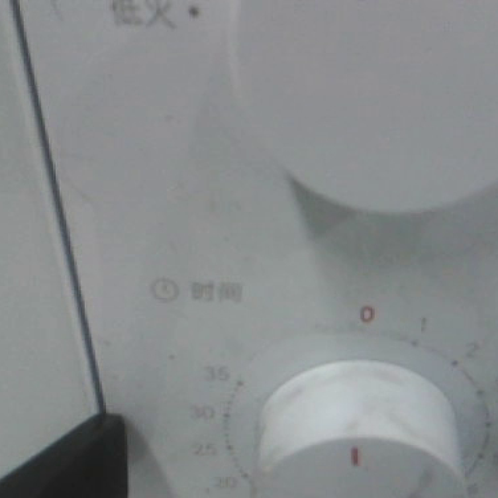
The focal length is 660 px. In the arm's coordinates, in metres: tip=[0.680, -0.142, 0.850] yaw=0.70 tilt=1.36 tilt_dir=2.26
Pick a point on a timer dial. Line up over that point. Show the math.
Timer dial: at (360, 466)
Going straight down, the gripper lands at: (338, 466)
Error right in the image ~ 0.002 m
Error up in the image ~ -0.013 m
Image right, in the arm's axes = (cos(yaw), sin(yaw)) = (cos(0.70), sin(0.70)) = (0.765, 0.644)
Image up, in the arm's axes = (-sin(yaw), cos(yaw)) = (-0.644, 0.765)
Move = error right * image right + error up * image up = 0.002 * (0.765, 0.644) + (-0.013) * (-0.644, 0.765) = (0.010, -0.009) m
New position = tip + move = (0.680, -0.142) + (0.010, -0.009) = (0.690, -0.151) m
Length of the move = sqrt(0.010**2 + (-0.009)**2) = 0.013 m
Lined up before moving (within 0.02 m)? 0.013 < 0.02, so yes
